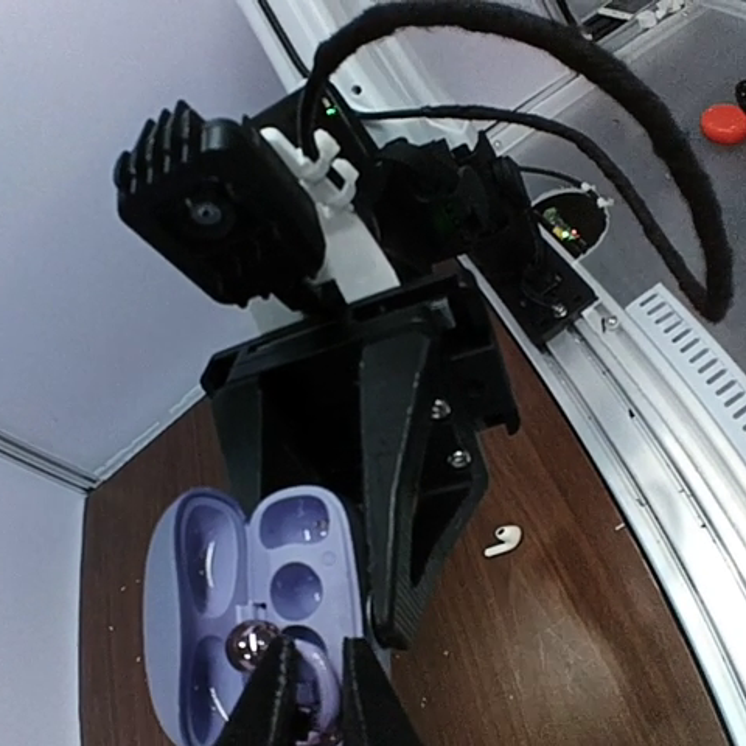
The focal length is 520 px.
[request] Would pushing the white earbud at (510, 535) toward the gripper mean moving it leftward in the camera's view?
[reply] Yes.
[request] Is it true that the purple case at (224, 571) is anywhere but the right half of the image?
[reply] Yes.
[request] To centre the purple case at (224, 571) in the frame, would a right or left pan of the camera help?
[reply] Left.
